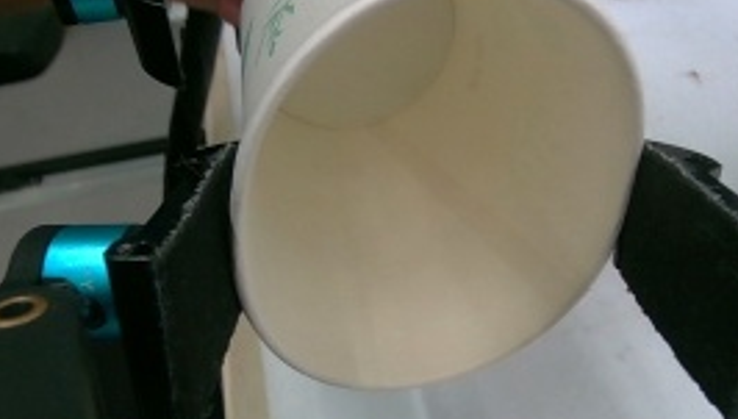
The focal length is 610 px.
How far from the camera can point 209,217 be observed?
0.08 metres

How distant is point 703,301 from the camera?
0.08 m

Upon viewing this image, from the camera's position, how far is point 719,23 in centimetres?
37.8

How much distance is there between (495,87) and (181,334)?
78mm

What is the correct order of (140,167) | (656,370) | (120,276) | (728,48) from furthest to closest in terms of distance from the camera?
1. (140,167)
2. (728,48)
3. (656,370)
4. (120,276)

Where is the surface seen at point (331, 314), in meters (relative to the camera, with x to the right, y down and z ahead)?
(-0.006, 0.018, 0.100)

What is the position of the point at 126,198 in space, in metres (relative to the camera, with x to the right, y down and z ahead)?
(-0.566, -0.026, 1.426)

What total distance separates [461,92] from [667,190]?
56 mm

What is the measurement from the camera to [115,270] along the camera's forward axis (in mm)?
70

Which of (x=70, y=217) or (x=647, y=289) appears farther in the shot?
(x=70, y=217)

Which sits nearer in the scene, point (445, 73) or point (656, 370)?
point (445, 73)

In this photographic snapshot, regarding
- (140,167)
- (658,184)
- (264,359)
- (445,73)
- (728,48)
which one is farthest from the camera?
(140,167)

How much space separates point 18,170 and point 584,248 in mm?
1692

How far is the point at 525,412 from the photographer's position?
19.3 cm

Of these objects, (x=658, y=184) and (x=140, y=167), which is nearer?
(x=658, y=184)

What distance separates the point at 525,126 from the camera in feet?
0.37

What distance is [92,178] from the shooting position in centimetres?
150.4

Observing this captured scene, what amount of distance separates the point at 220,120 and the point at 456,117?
9.93 inches

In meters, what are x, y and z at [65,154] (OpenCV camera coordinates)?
(-0.787, -0.144, 1.587)

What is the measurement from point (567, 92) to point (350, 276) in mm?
49

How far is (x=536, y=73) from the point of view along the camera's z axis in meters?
0.10

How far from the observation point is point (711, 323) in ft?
0.26

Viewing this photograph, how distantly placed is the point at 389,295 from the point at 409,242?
0.051 feet
